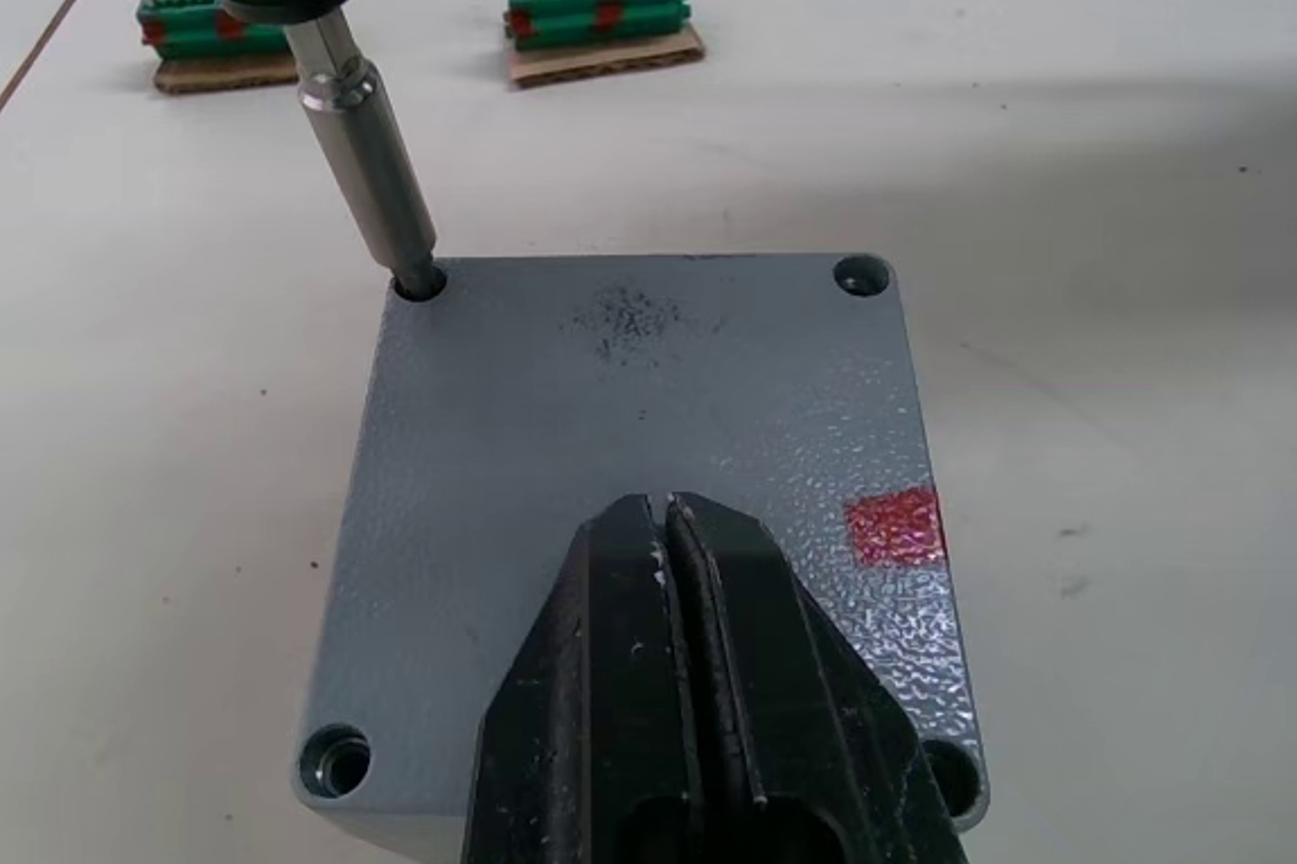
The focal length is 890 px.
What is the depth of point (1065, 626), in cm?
15.1
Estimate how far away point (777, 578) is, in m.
0.080
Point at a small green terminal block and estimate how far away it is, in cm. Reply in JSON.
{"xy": [632, 3], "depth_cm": 23.2}
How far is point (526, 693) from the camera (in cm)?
7.2
